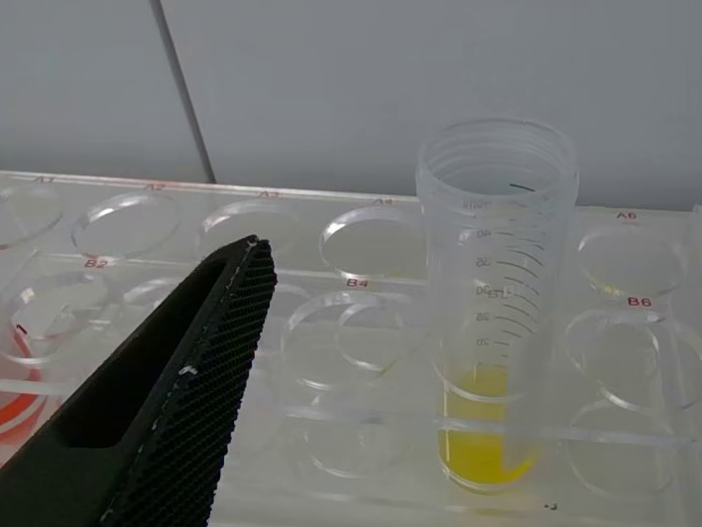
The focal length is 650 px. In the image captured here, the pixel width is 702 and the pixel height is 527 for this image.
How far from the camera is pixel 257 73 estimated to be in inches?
12.32

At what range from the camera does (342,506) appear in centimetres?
20.1

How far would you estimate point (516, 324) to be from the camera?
14.2 cm

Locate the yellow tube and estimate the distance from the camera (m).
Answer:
(494,308), 0.140 m

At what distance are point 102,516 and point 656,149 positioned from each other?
11.38 inches

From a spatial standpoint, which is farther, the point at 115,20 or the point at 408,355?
the point at 115,20

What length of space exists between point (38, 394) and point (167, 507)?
132 millimetres

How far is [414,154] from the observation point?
321 mm

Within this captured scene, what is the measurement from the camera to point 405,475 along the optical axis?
203 millimetres

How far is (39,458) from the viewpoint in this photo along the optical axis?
0.079 m

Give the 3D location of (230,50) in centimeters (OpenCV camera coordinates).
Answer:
(-5.3, -9.6, 30.7)

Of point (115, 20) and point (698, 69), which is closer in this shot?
point (698, 69)

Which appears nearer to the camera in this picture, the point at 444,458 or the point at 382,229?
the point at 444,458

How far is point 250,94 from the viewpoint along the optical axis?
32.1 centimetres

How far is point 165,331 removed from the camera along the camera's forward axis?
9.9 centimetres

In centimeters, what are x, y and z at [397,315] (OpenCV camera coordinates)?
(1.4, 1.5, 19.3)

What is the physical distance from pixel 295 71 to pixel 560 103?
12.3 cm
